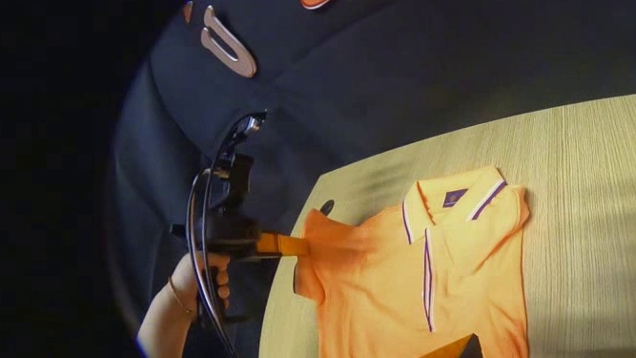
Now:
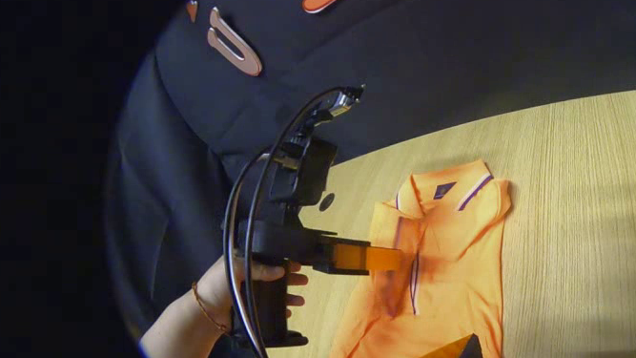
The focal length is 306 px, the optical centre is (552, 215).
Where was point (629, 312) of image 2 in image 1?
out of view
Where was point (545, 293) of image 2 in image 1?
[573, 306]
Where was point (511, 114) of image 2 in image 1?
[521, 116]
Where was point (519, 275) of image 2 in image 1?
[543, 288]
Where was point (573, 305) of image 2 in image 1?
[603, 318]
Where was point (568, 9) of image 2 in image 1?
[586, 7]
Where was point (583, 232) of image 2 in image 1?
[608, 241]
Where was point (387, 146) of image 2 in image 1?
[389, 150]
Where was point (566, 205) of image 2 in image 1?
[589, 213]
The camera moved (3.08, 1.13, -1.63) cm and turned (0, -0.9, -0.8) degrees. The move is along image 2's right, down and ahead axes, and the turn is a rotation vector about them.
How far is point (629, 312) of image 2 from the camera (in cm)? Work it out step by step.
Same point in image 1: out of view, so can't triangulate
Estimated depth ≈ 26.9 cm
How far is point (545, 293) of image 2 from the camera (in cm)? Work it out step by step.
Same point in image 1: (573, 306)
Lens distortion: too large to triangulate
Estimated depth ≈ 30.7 cm
